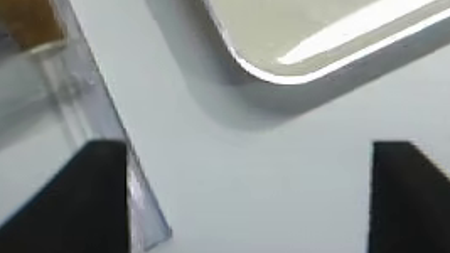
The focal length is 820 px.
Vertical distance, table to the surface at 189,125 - 0.0 cm.
